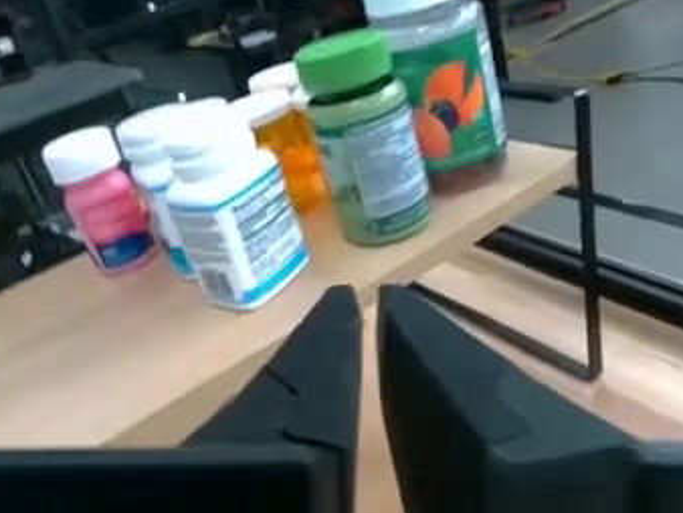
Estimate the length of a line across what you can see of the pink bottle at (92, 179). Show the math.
Physical size ≈ 8.5 cm
Opposite edges: (71, 131), (132, 268)
Size in the image = sqrt((132 - 71)^2 + (268 - 131)^2) = 150 px
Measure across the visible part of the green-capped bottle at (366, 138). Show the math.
Physical size ≈ 4.4 cm
Opposite edges: (323, 151), (412, 125)
Size in the image = sqrt((412 - 323)^2 + (151 - 125)^2) = 93 px
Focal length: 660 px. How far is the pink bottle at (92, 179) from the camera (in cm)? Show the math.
Distance from the camera = focal length * physical size / size in the image = 660 * 8.5 / 150 = 37.4 cm
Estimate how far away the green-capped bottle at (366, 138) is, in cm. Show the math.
Distance from the camera = focal length * physical size / size in the image = 660 * 4.4 / 93 = 31.2 cm
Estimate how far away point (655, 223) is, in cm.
202.1
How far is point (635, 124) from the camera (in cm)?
270.2
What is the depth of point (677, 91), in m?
2.885
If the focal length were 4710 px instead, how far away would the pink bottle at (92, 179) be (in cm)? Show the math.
Distance from the camera = focal length * physical size / size in the image = 4710 * 8.5 / 150 = 266.9 cm
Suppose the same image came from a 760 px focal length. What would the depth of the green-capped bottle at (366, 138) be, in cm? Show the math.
Distance from the camera = focal length * physical size / size in the image = 760 * 4.4 / 93 = 36.0 cm
